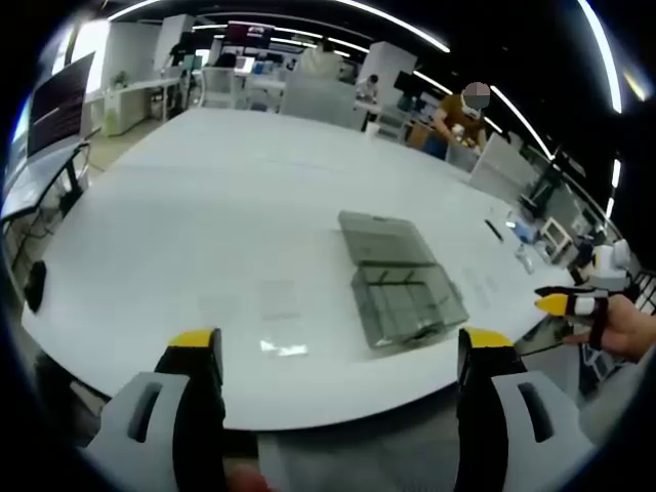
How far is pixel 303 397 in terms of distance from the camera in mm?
187

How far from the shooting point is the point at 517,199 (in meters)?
1.29

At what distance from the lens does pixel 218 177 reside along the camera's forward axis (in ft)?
1.39

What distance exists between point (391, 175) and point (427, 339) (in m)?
0.58

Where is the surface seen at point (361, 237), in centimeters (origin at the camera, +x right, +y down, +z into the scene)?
(4.0, -0.2, 36.5)

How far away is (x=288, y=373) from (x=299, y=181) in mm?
415

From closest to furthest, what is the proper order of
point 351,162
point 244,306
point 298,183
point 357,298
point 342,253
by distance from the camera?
point 244,306, point 357,298, point 342,253, point 298,183, point 351,162

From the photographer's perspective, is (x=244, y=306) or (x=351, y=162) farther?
(x=351, y=162)

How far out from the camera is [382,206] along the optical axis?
0.54 m

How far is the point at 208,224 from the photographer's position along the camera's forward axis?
32.0 centimetres

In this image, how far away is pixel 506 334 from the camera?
1.080 feet

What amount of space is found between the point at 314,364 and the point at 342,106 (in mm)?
1343

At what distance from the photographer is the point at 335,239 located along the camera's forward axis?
0.39m

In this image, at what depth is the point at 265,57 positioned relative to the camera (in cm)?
327.5

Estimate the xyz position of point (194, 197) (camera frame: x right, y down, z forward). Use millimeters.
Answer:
(-280, -81, 355)

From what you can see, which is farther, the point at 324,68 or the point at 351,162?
the point at 324,68

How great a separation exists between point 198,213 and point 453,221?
0.68 m
